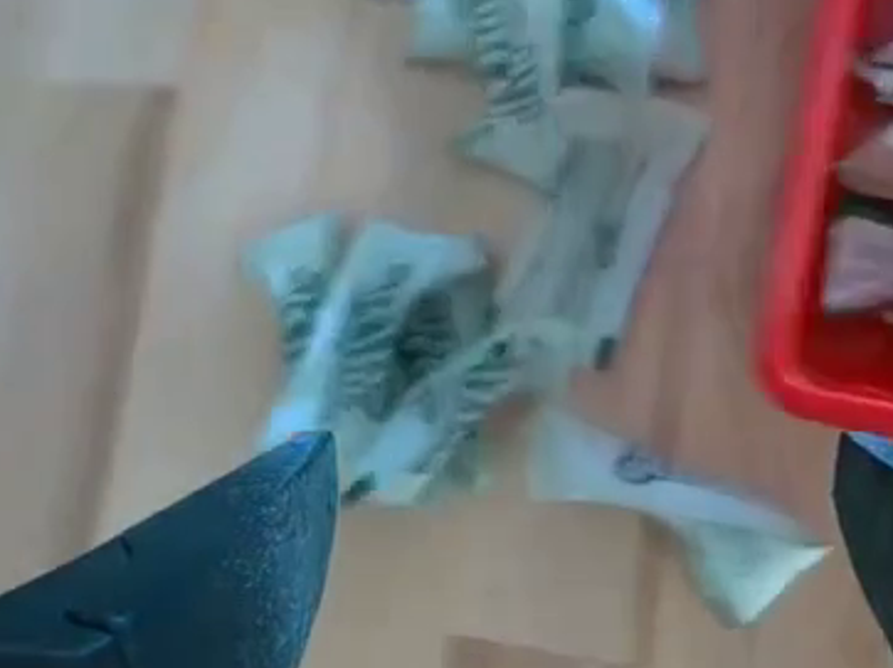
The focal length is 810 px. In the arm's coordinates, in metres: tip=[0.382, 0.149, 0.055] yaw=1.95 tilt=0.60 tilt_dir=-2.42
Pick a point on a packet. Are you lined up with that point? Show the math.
Packet: at (751, 548)
Spot straight below the gripper: (634, 470)
Error right in the picture ≈ 0.023 m
Error up in the picture ≈ -0.016 m
Picture right, in the arm's axes = (cos(yaw), sin(yaw)) = (cos(1.95), sin(1.95)) = (-0.370, 0.929)
Picture up, in the arm's axes = (-sin(yaw), cos(yaw)) = (-0.929, -0.370)
Move = error right × picture right + error up × picture up = 0.023 × (-0.370, 0.929) + (-0.016) × (-0.929, -0.370) = (0.006, 0.027) m
Target = tip + move = (0.382, 0.149) + (0.006, 0.027) = (0.388, 0.176) m
Length of the move = √(0.006² + 0.027²) = 0.028 m
Lined up (within 0.02 m)? 0.028 ≥ 0.02, so no
